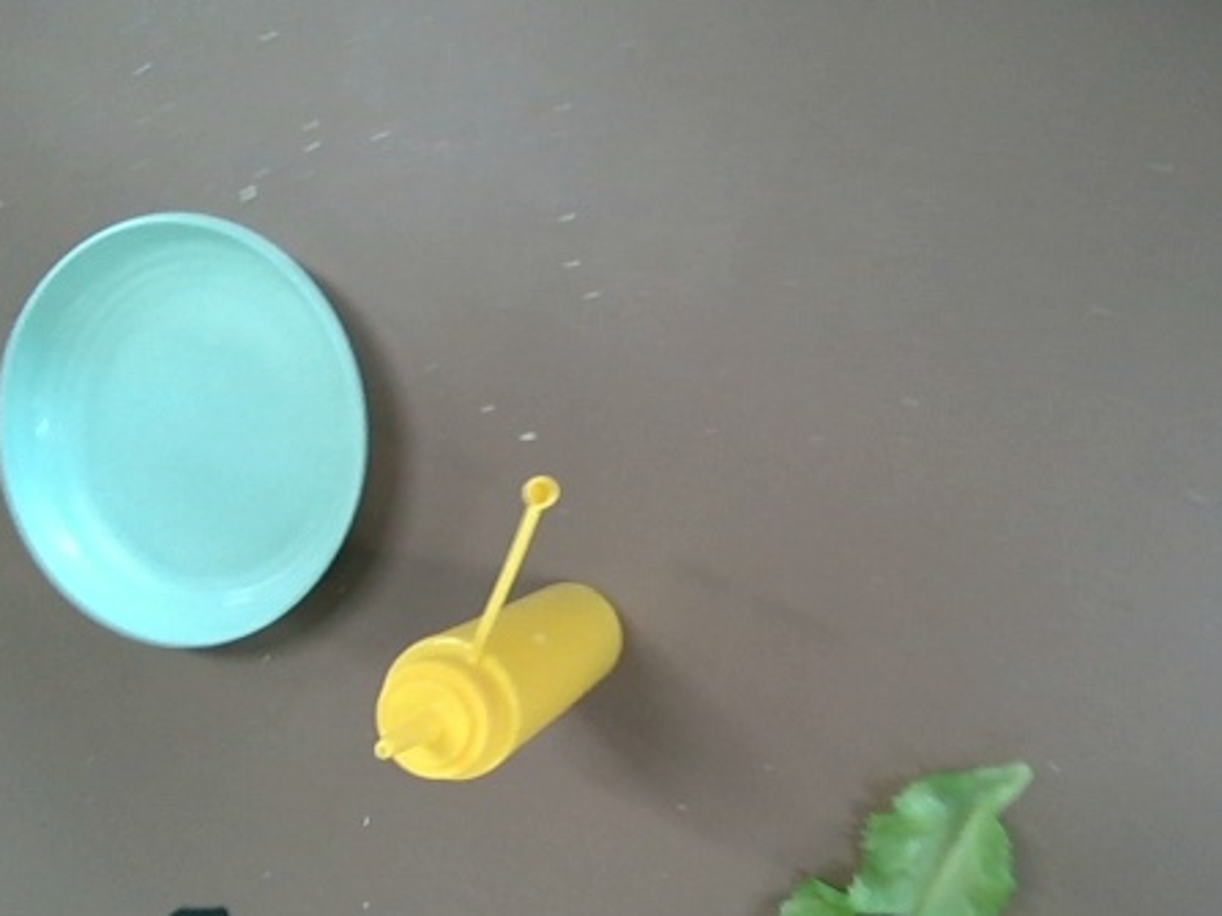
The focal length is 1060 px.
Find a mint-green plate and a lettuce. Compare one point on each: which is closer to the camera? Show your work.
Mint-green plate: at (181, 400), depth ≈ 50.7 cm
Lettuce: at (933, 865), depth ≈ 43.2 cm
Compare the depths: 43.2 < 50.7
Answer: lettuce
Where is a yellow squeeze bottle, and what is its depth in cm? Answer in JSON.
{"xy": [485, 684], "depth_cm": 33.0}
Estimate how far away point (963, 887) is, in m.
0.426
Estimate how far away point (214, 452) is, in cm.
50.5
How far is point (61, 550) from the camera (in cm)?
51.3
